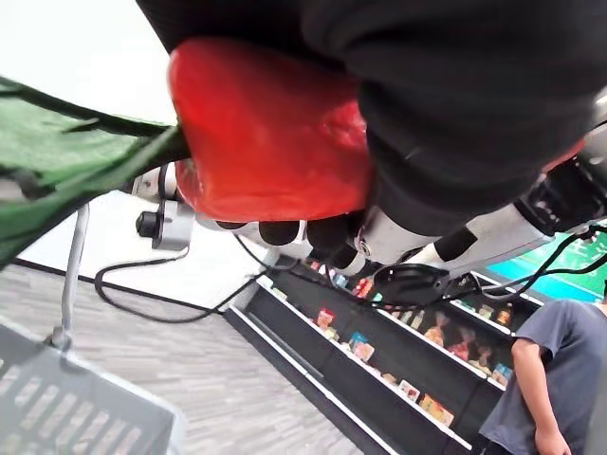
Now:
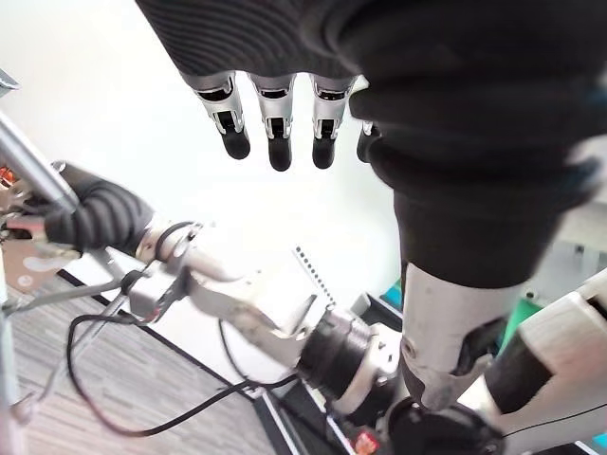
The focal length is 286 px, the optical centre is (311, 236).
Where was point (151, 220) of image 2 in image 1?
moved
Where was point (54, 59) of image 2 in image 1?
out of view
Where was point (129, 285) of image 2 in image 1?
moved
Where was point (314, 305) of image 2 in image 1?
moved
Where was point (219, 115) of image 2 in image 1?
moved
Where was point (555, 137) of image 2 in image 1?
on the gripper
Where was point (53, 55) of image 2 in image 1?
out of view
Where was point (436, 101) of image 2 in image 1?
on the gripper
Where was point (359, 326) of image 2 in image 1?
moved
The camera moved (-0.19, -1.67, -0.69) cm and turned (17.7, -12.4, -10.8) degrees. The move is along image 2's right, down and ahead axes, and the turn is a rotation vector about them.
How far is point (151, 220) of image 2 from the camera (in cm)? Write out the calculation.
In image 1: it moved, so can't triangulate
Estimated depth ≈ 27.1 cm
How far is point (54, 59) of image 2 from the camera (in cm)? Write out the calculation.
In image 1: out of view, so can't triangulate
Estimated depth ≈ 111.4 cm
